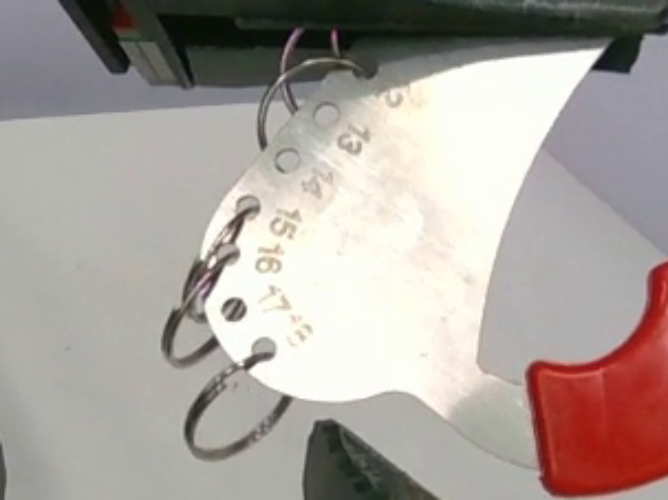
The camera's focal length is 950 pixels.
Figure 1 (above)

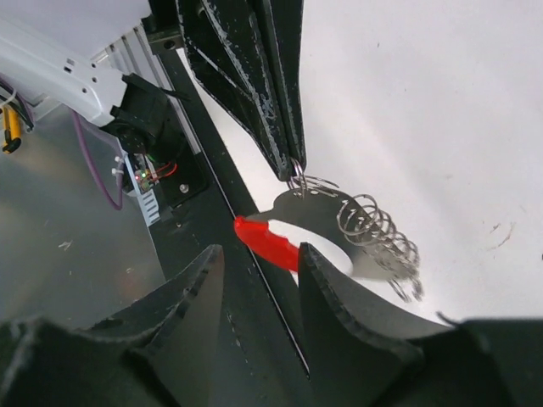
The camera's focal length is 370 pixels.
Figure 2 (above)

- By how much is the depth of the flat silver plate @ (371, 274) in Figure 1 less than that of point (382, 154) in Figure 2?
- 33.1 centimetres
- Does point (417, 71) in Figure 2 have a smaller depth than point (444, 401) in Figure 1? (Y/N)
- N
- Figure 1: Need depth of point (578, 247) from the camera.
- 80.1 centimetres
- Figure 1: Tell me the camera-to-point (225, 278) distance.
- 15.6 centimetres
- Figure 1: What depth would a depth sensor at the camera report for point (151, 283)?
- 60.5 centimetres
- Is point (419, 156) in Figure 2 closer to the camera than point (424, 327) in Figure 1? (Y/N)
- N
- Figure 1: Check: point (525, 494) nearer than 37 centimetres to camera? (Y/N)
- N
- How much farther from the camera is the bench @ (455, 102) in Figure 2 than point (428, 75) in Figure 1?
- 32.0 centimetres
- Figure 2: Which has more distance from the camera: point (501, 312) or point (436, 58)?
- point (436, 58)
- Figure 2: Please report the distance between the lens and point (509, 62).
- 47.6 centimetres
